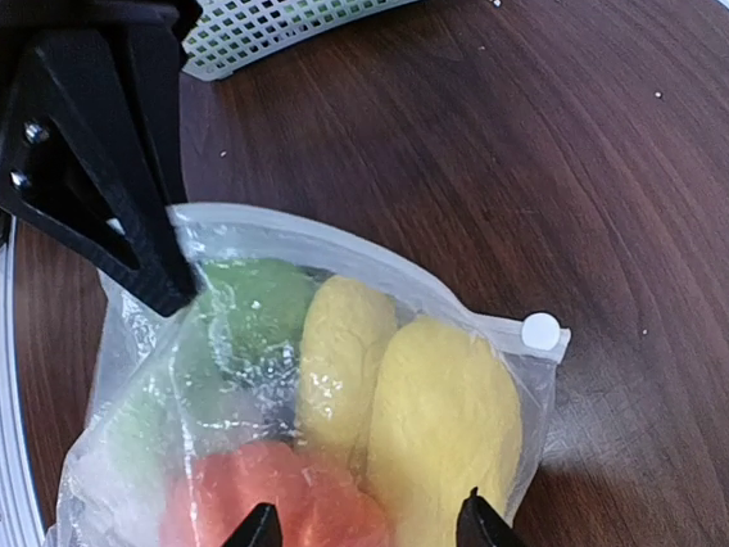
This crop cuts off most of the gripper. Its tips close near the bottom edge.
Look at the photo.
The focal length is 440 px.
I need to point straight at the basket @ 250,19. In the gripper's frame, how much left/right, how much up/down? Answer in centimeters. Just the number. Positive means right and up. [-8.2, 15.6]
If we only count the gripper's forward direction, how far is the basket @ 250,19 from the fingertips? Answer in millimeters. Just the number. 256
